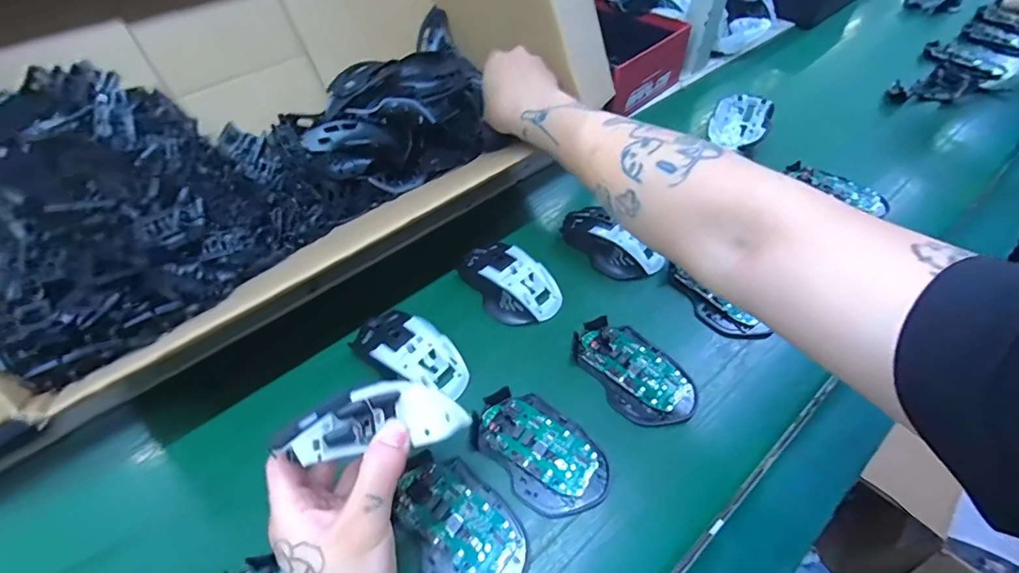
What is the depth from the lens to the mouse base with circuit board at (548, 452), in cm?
38.6
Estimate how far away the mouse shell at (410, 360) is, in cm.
42.8
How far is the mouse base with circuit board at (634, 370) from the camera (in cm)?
42.9
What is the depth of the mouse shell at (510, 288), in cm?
48.2
